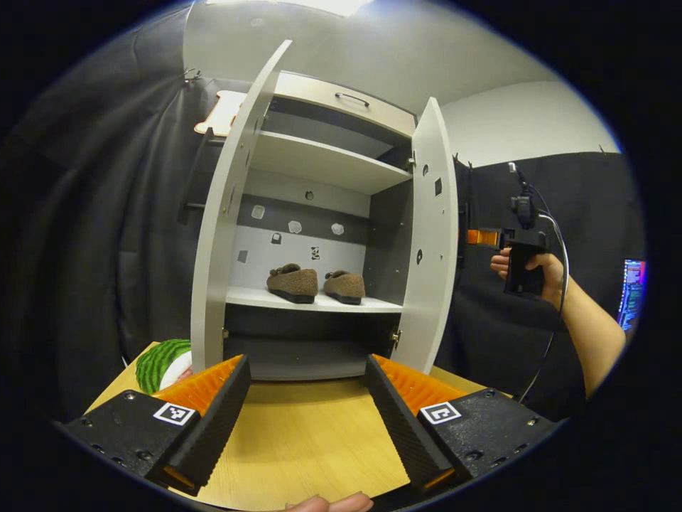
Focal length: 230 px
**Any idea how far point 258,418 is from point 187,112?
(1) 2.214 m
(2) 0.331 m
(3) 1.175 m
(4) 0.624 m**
(3) 1.175 m

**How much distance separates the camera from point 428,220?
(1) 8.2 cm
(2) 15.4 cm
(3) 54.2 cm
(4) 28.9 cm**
(3) 54.2 cm

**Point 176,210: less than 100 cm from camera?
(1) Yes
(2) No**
(1) Yes

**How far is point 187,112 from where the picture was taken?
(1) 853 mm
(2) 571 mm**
(2) 571 mm

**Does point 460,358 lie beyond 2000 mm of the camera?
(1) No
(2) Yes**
(1) No

